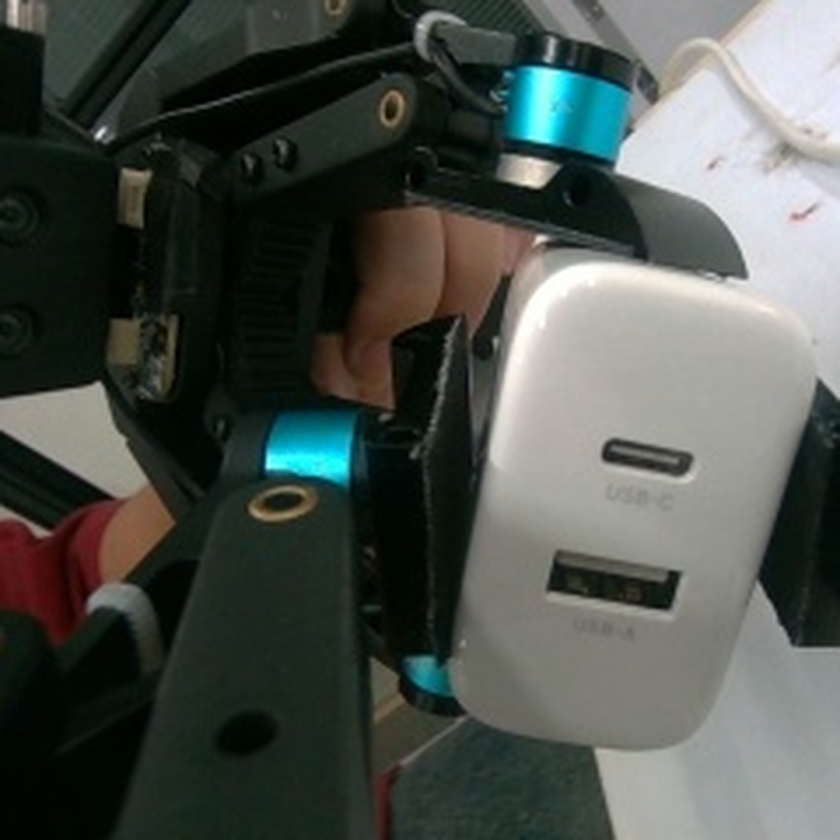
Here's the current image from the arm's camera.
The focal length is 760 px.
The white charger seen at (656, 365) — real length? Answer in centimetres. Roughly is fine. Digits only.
6
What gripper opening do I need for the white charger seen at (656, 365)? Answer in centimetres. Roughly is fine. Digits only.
3
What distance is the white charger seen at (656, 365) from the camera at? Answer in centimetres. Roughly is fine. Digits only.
8
